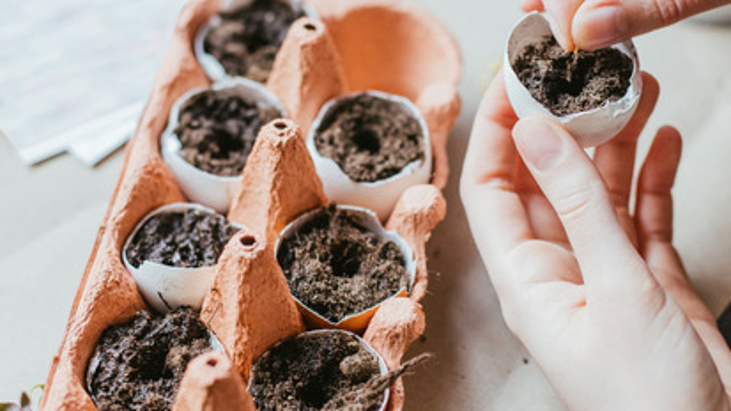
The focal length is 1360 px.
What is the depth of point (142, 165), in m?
0.414
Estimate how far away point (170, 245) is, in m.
0.408
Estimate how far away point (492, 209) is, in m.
0.419
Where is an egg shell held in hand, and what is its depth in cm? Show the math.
Position in the image: (577, 121)
Edge pixels: (505, 48), (625, 123)
Span in the image = sqrt((625 - 505)^2 + (123 - 48)^2) = 142 px
Physical span: about 4.1 cm
Depth = focal length * physical span / span in the image = 1360 * 4.1 / 142 = 39.3 cm
